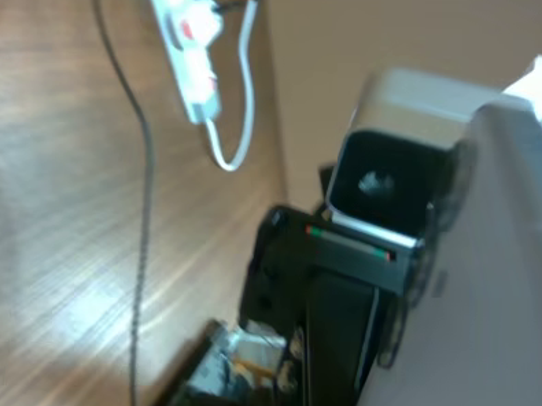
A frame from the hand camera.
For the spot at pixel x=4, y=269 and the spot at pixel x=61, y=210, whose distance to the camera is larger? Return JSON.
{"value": "spot at pixel x=61, y=210"}
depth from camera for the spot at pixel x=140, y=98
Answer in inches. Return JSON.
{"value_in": 18.2}
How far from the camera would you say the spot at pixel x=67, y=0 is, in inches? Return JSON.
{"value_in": 14.2}
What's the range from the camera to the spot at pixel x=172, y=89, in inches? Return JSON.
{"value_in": 20.5}
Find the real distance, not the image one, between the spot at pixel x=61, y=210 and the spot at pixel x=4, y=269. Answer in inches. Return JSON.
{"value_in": 2.8}
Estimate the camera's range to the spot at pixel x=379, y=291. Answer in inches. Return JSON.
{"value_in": 5.7}
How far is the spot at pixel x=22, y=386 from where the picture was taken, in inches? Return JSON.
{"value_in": 12.8}
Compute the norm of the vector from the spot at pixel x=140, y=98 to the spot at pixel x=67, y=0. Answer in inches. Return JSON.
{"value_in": 4.9}
